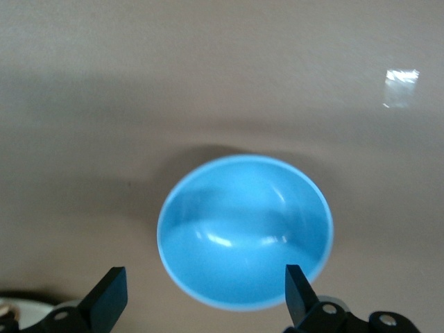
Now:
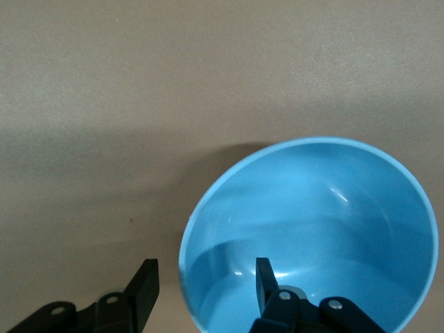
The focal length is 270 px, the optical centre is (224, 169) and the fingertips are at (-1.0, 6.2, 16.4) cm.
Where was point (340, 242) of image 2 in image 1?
[276, 225]
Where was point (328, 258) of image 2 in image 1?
[266, 236]
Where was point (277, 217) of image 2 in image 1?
[235, 202]
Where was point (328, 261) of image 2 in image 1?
[266, 238]
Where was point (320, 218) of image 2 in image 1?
[265, 209]
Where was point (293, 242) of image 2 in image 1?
[244, 221]
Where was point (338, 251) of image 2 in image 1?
[274, 231]
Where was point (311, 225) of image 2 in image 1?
[259, 212]
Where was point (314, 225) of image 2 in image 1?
[260, 212]
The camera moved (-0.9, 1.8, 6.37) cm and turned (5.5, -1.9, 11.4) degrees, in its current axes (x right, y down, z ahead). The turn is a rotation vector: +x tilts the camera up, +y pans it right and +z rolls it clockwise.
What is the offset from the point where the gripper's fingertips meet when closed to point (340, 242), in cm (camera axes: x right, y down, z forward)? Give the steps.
Match in image 1: (276, 225)
Lens distortion: small
Without the rotation = (276, 225) rotated by (-5.5, 1.9, -11.4) degrees = (300, 240)
Disparity in x = 300 - 340 = -40 px
Pixels from centre = 300 - 224 = 76 px
Depth = (focal length * move right - pixels from centre * move ahead) / disparity = (270 * (-0.9) - 76 * 6.37) / (-40) = (-243 - 484.12) / (-40) = -727.12 / (-40) = 18.2 cm
Right of the camera = (x - centre x) * depth / focal length = (340 - 224) * 18.2 / 270 = 7.8 cm
Down from the camera = (y - centre y) * depth / focal length = (242 - 169) * 18.2 / 270 = 4.9 cm
Offset = (right, down, depth) - fingertips = (7.8, 4.9, 18.2) - (-1.0, 6.2, 16.4) = (8.8, -1.3, 1.8) cm
Is that point where the fingertips would close? no
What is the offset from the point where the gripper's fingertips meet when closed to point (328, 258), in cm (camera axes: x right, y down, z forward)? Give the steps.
Match in image 1: (266, 236)
Lens distortion: small
Without the rotation = (266, 236) rotated by (-5.5, 1.9, -11.4) degrees = (292, 254)
Disparity in x = 292 - 328 = -36 px
Pixels from centre = 292 - 224 = 68 px
Depth = (focal length * move right - pixels from centre * move ahead) / disparity = (270 * (-0.9) - 68 * 6.37) / (-36) = (-243 - 433.16) / (-36) = -676.16 / (-36) = 18.8 cm
Right of the camera = (x - centre x) * depth / focal length = (328 - 224) * 18.8 / 270 = 7.2 cm
Down from the camera = (y - centre y) * depth / focal length = (258 - 169) * 18.8 / 270 = 6.2 cm
Offset = (right, down, depth) - fingertips = (7.2, 6.2, 18.8) - (-1.0, 6.2, 16.4) = (8.2, 0.0, 2.4) cm
Is that point where the fingertips would close? no
